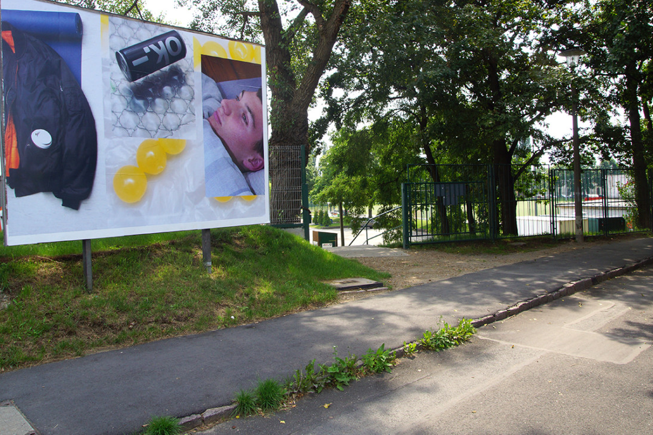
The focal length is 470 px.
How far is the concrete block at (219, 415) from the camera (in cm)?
381.1
